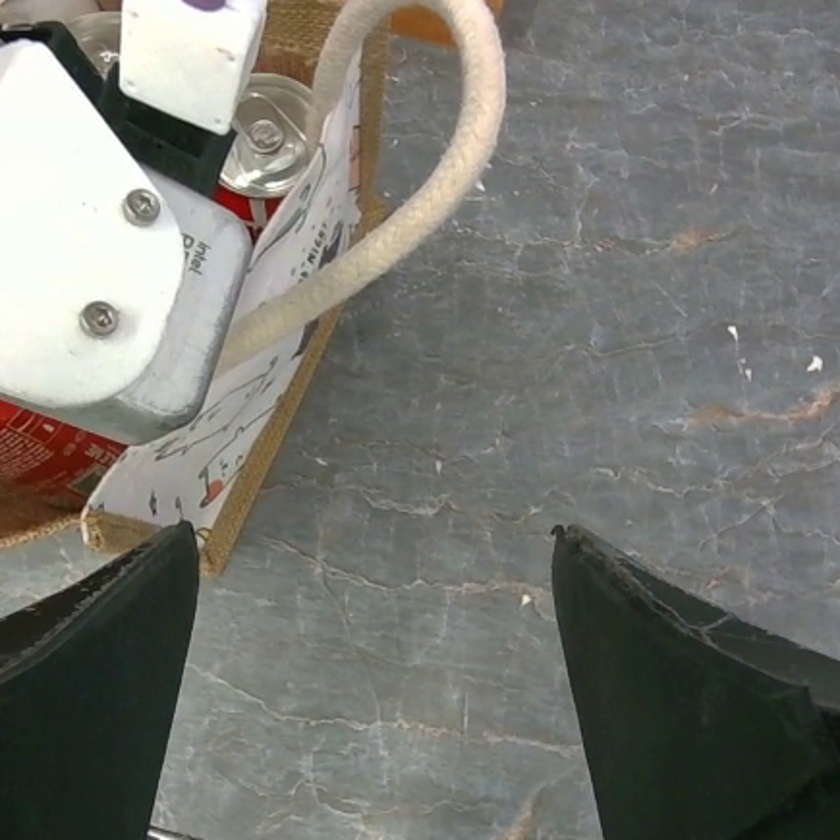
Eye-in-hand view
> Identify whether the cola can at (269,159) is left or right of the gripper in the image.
My answer: left.
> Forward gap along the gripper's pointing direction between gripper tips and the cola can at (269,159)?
Something like 191mm.
